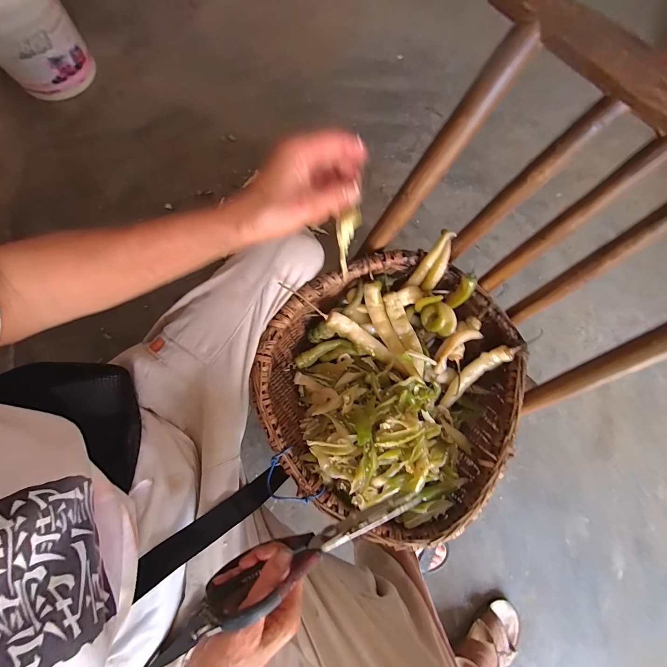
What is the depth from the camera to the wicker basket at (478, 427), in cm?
46.0
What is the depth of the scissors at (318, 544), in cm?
30.3
